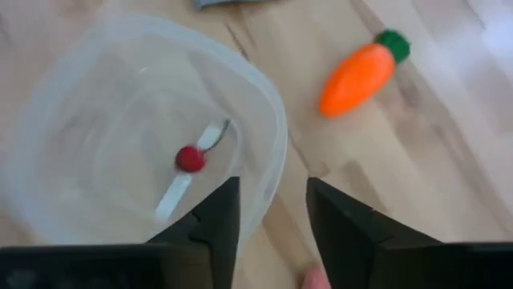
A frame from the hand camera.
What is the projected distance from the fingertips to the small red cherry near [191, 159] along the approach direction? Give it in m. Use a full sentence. The small red cherry near [191, 159] lies ahead of the gripper tips, along the gripper axis, by 0.100 m.
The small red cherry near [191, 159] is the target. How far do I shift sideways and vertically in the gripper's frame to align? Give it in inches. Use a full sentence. The alignment correction needed for the small red cherry near [191, 159] in gripper coordinates is 2.5 in to the left and 1.2 in down.
